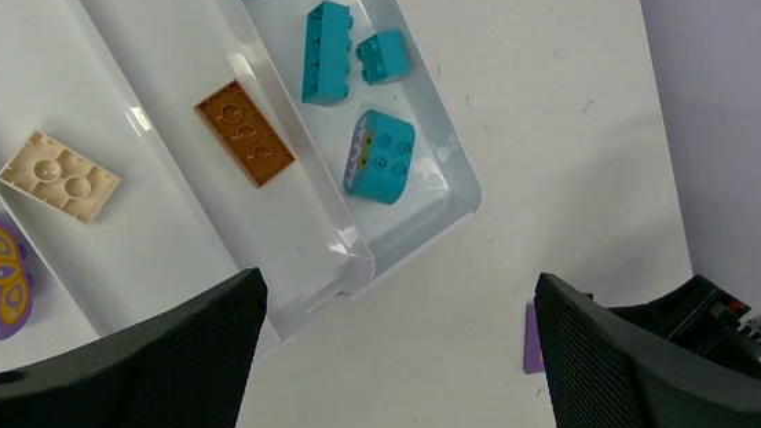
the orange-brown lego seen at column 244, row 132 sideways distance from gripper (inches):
left: 4
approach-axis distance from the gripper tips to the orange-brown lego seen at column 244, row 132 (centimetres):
18
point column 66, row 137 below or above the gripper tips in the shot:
above
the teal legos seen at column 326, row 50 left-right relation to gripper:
left
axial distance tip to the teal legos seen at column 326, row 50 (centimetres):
23
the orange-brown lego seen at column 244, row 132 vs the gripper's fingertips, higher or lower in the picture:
higher
